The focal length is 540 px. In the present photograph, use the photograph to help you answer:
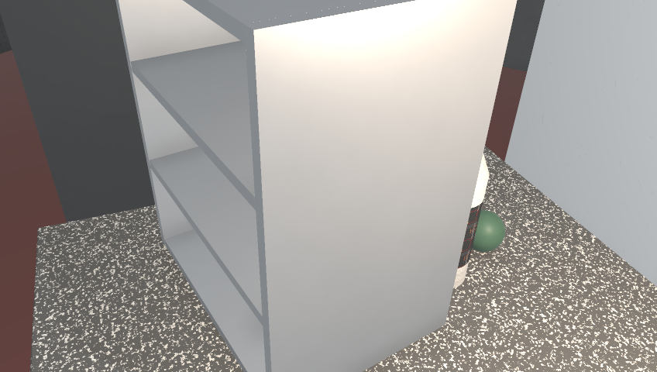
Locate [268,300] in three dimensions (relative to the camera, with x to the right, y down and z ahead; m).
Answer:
(-0.057, 0.108, 0.514)

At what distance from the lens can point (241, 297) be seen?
2.509ft

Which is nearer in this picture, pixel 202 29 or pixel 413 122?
pixel 413 122

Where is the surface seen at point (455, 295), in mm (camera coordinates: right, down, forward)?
(186, 161, 799)

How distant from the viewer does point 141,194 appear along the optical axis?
133.7 cm

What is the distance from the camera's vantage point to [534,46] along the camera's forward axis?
2.138 m

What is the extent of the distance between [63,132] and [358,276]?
88.2cm

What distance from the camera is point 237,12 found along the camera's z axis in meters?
0.398

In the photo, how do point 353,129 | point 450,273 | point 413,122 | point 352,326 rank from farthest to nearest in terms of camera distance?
point 450,273
point 352,326
point 413,122
point 353,129

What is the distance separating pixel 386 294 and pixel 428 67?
0.275 m

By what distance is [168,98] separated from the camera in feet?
1.999

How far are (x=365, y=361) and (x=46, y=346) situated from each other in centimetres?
41.2

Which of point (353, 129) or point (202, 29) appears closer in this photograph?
point (353, 129)

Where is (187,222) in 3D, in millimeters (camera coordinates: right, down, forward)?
(-226, 59, 871)

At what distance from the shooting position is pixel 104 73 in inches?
45.15

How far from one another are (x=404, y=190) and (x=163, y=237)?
47.0cm

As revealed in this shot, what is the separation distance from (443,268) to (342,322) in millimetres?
151

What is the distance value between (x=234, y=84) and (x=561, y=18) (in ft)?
5.654

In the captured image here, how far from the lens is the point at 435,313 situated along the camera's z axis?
2.360ft

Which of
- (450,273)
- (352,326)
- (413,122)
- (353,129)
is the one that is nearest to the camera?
(353,129)

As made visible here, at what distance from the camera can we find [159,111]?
2.457ft

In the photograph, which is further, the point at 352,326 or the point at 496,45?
the point at 352,326

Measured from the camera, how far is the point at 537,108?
2.192 metres
